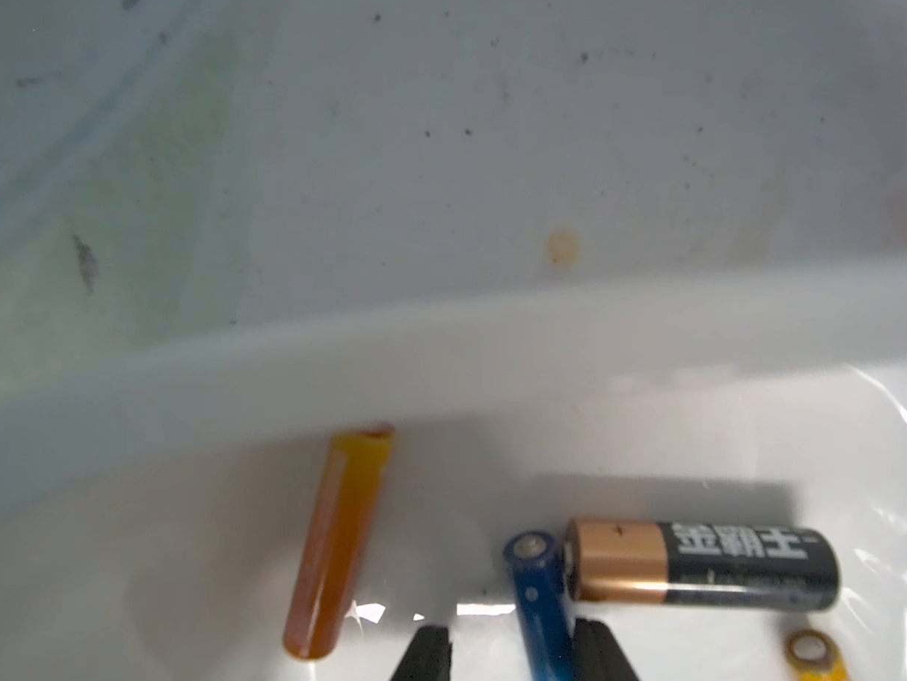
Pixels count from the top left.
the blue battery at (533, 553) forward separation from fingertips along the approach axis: 5 millimeters
